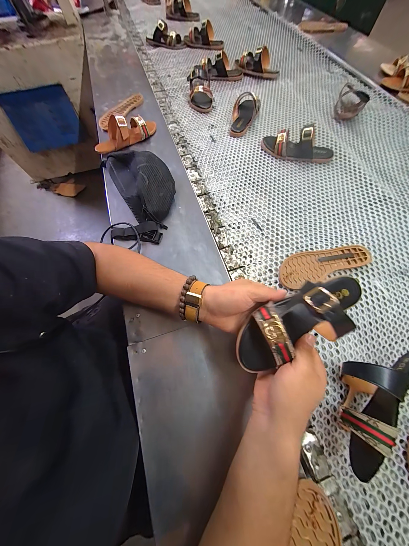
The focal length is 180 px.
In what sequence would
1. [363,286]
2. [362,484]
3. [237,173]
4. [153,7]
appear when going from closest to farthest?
1. [362,484]
2. [363,286]
3. [237,173]
4. [153,7]

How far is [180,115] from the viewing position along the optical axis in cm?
70.0

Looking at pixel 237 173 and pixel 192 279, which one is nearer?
pixel 192 279

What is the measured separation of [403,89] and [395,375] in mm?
1011

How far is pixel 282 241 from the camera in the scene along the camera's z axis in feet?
1.515

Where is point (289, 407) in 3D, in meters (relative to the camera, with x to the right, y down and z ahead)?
(0.100, 0.158, 0.210)

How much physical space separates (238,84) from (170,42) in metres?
0.543

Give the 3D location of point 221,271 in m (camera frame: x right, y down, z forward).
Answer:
(0.039, -0.002, 0.406)

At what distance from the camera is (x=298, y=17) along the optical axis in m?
1.071

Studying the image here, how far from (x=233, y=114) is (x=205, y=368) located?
829mm

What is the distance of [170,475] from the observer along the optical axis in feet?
0.927

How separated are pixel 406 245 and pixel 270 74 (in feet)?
2.909

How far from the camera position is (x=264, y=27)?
40.80 inches

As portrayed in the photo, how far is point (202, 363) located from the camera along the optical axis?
0.342 metres

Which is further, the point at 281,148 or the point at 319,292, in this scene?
the point at 281,148

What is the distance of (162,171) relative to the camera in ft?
1.640

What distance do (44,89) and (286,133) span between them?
5.171 ft

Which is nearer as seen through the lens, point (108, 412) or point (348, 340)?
point (108, 412)

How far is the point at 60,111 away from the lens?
4.084 feet

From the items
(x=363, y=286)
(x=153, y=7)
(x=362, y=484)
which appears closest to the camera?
(x=362, y=484)

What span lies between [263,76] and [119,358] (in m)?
1.207

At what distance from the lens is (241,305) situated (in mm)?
261

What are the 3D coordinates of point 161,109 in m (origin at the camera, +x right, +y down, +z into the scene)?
(-0.176, -0.679, 0.740)
